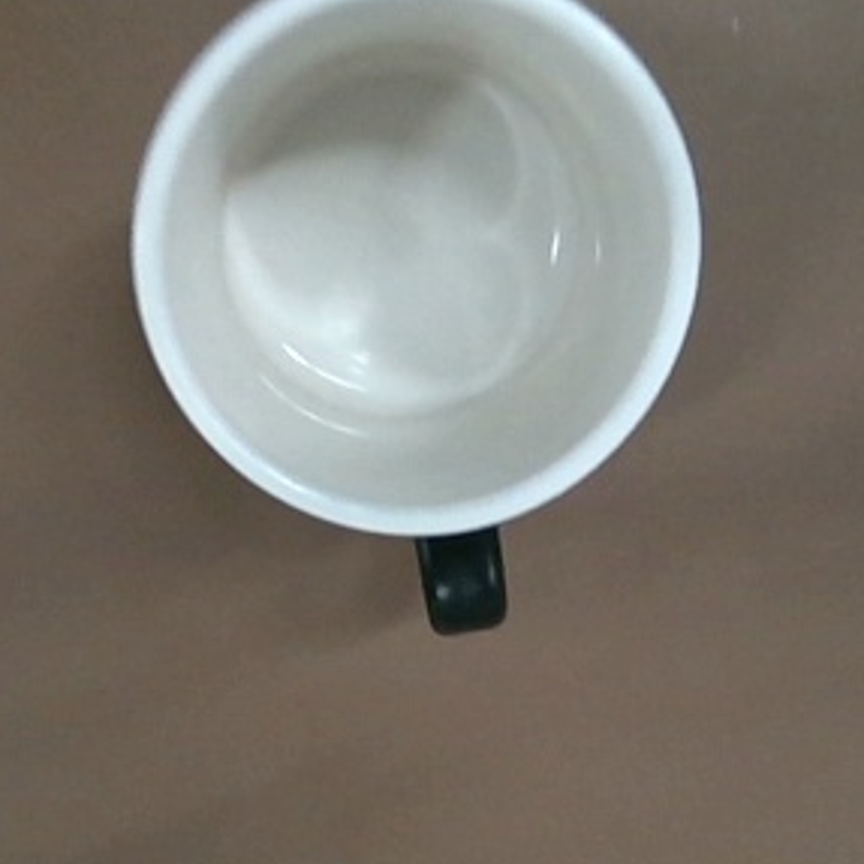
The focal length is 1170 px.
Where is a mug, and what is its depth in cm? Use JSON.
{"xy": [416, 218], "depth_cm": 26.4}
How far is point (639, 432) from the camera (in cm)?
28.0
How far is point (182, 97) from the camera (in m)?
0.181
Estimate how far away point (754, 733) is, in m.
0.299
